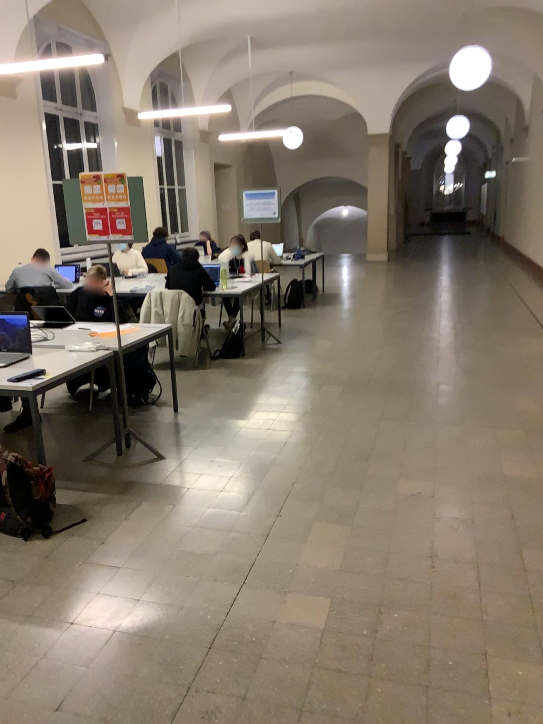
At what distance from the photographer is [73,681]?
212 cm

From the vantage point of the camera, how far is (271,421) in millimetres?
4609

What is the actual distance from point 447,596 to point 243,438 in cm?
206

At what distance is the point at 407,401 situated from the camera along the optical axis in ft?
16.1

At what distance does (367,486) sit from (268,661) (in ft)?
4.90

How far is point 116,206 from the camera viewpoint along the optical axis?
3.80m

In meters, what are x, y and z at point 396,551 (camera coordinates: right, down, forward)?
(0.60, 0.94, 2.86)

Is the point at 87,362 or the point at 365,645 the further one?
the point at 87,362

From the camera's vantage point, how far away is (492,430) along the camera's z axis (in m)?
4.32

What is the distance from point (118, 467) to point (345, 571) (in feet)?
5.88

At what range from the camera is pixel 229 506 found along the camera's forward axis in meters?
3.35

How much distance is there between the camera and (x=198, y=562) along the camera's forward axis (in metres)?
2.81

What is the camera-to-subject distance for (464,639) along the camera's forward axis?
2275 mm

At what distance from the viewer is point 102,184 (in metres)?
3.76

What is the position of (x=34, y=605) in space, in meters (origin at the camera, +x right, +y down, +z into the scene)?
(-1.00, 1.06, 2.54)

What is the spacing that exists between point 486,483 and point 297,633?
1696 mm

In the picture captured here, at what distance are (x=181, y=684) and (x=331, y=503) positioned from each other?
4.72 feet

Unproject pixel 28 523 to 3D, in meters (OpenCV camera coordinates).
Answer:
(-1.25, 0.88, 3.10)

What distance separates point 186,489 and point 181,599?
1.06 m
